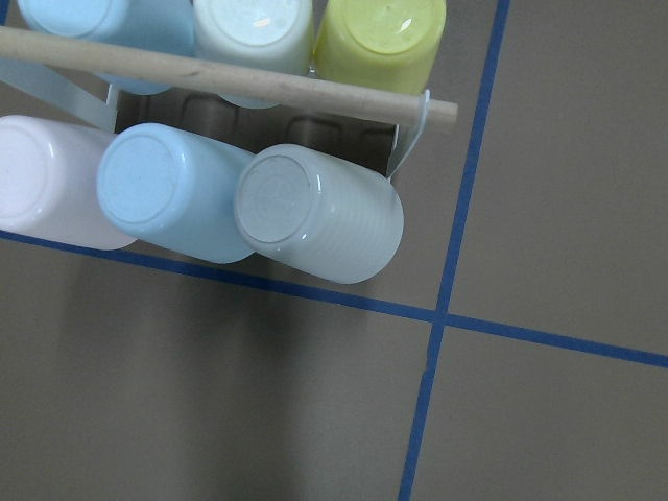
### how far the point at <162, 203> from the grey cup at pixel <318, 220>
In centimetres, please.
7.5 cm

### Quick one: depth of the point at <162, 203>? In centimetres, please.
22.9 cm

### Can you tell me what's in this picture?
Several pastel-coloured plastic cups sit in two rows on a rack with a wooden rod, above a grey surface marked with blue lines.

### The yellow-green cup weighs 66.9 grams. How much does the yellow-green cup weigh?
66.9 grams

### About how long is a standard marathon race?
About 42.2 kilometres

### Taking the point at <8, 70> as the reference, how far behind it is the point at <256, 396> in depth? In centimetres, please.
13.0 cm

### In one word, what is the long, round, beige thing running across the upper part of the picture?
Rod

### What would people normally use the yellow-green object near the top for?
Holding drinks

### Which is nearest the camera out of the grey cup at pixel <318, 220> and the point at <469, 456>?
the grey cup at pixel <318, 220>

